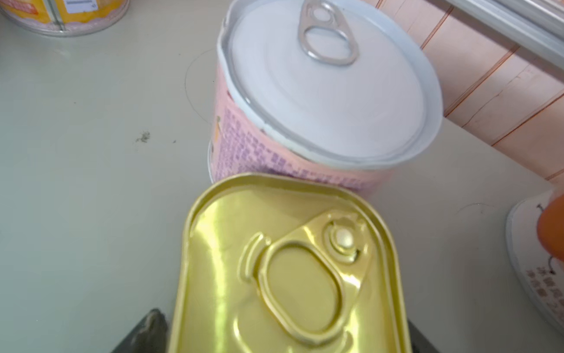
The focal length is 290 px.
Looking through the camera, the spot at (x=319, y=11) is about 10 centimetres away.
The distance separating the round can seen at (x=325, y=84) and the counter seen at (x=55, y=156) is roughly 11 centimetres.
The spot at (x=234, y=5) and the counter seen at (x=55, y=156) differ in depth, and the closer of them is the spot at (x=234, y=5).
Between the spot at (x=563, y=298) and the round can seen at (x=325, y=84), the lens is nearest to the round can seen at (x=325, y=84).
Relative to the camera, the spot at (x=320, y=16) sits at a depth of 10 centimetres.
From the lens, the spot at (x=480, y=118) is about 36 centimetres away.
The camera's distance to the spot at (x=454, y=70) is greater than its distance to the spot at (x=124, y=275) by 24 centimetres.
